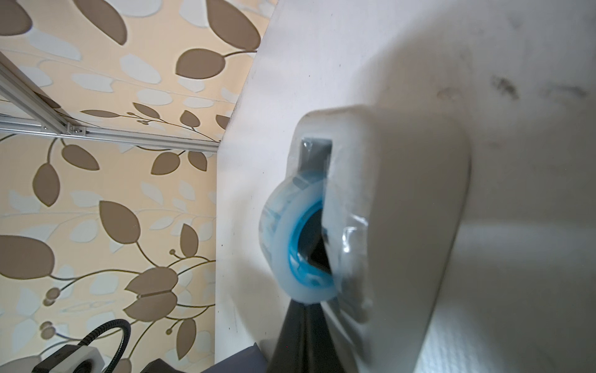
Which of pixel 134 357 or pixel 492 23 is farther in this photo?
pixel 134 357

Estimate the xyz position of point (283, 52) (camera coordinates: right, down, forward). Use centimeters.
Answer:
(-2.5, -13.7, 23.7)

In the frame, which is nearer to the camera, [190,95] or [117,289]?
[190,95]

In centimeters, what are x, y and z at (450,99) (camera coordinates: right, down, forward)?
(5.7, -3.0, 8.2)

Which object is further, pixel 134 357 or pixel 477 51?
pixel 134 357

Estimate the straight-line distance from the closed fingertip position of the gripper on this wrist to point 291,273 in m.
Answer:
0.03

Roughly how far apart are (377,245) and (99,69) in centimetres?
59.6

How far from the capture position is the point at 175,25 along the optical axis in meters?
0.33

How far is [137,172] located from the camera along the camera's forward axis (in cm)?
70.1

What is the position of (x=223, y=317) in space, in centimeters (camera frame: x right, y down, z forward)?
(-21.2, 33.3, 54.1)

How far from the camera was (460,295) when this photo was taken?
7.8 centimetres

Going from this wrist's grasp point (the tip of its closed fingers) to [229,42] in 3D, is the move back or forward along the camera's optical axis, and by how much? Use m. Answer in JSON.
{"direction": "forward", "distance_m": 0.267}

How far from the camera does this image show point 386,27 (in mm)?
111

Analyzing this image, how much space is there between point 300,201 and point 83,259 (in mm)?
867

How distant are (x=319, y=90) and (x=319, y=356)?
156 millimetres

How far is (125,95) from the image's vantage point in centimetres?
49.3

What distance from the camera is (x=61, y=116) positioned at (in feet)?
1.86

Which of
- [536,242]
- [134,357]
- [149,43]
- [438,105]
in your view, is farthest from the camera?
[134,357]

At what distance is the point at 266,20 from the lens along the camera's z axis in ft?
1.07

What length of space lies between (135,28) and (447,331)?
49.6 centimetres

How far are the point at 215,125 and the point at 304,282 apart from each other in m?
0.68

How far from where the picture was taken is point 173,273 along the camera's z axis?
2.324 feet

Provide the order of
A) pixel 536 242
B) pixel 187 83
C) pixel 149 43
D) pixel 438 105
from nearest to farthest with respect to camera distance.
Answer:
pixel 536 242, pixel 438 105, pixel 149 43, pixel 187 83

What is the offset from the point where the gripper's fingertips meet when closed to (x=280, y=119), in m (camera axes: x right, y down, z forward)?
(-0.027, -0.116, 0.143)

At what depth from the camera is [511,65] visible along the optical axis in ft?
0.22

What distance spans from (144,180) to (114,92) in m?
0.31

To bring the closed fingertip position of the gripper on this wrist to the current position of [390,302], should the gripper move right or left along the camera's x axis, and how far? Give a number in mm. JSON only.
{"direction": "right", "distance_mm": 30}
